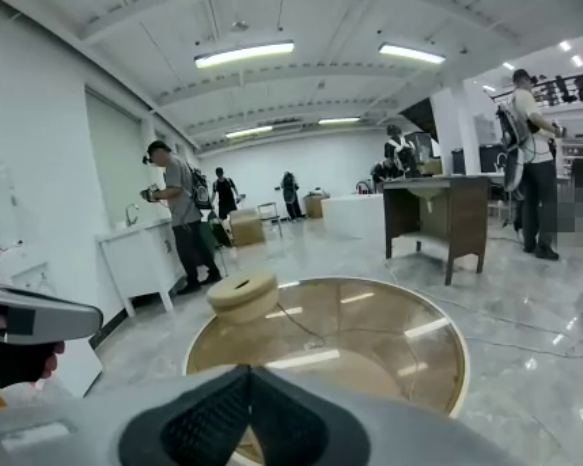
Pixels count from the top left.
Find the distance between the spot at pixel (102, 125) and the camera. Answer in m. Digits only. 1.81
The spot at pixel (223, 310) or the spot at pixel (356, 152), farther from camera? spot at pixel (356, 152)
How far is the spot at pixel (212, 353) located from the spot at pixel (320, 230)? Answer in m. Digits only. 3.89
